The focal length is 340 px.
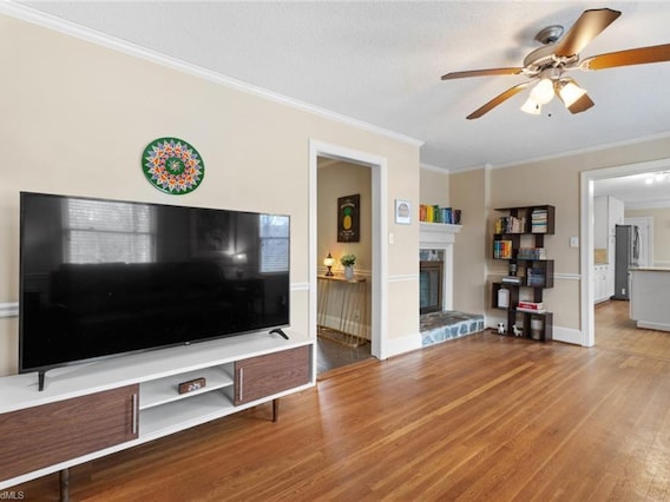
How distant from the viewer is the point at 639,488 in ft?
5.26

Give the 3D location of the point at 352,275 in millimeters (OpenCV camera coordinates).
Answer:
(228, 312, 4330)

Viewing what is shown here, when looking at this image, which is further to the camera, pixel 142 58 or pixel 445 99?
pixel 445 99

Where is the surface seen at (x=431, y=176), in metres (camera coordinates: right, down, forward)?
(1.49, -1.15, 5.13)

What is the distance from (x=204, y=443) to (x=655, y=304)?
19.8 feet

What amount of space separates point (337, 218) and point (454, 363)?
238 centimetres

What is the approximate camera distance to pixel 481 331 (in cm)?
476

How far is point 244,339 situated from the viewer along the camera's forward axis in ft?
7.86

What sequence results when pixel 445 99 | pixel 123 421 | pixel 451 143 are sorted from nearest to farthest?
1. pixel 123 421
2. pixel 445 99
3. pixel 451 143

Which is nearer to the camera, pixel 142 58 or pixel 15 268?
pixel 15 268

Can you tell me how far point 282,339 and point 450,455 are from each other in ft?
4.14

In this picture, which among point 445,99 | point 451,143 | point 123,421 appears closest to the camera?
point 123,421

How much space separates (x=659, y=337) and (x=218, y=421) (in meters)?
5.53

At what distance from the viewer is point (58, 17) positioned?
195 cm

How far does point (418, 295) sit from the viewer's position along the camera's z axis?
394 centimetres

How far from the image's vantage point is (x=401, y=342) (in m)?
3.75

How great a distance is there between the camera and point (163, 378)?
211cm

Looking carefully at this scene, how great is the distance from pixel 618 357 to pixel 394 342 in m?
2.45

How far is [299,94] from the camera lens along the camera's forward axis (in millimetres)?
2769

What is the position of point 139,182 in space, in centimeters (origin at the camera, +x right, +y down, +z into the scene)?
(-123, -44, 221)

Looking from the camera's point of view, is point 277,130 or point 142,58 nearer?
point 142,58

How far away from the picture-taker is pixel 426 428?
2.19 meters

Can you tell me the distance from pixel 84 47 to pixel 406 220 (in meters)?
3.01
